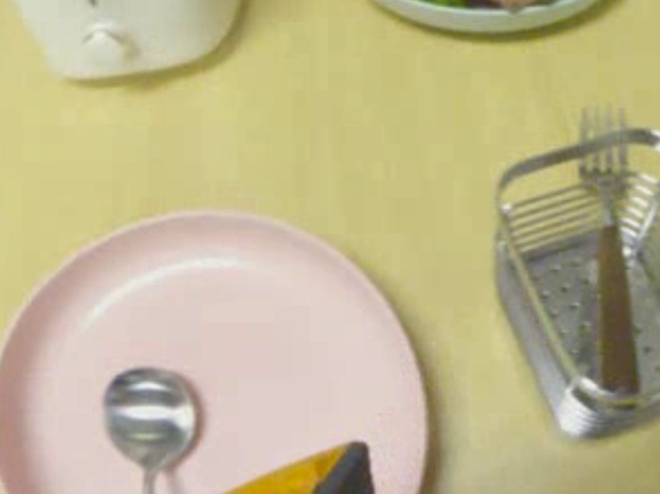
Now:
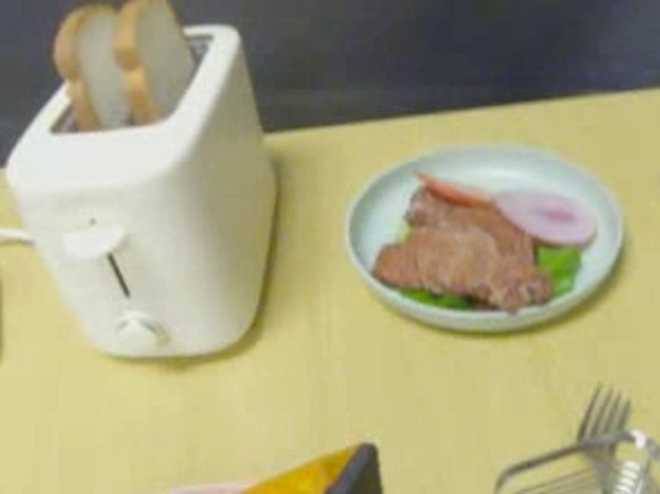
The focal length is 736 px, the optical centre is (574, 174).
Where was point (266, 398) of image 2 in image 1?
[243, 114]
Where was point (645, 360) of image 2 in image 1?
[654, 73]
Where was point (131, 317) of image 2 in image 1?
[96, 29]
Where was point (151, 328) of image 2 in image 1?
[118, 39]
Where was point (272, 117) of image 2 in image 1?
out of view
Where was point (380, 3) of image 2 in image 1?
out of view
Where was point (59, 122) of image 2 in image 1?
out of view
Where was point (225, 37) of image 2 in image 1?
out of view
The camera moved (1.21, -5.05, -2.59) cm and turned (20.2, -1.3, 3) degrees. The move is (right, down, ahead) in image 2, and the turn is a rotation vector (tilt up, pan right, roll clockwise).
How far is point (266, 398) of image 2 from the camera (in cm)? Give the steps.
Match in image 1: (243, 114)
Lens distortion: too large to triangulate
Depth by eye ≈ 40.5 cm
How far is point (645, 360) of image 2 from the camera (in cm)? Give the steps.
Match in image 1: (654, 73)
Lens distortion: too large to triangulate
Depth by eye ≈ 45.9 cm
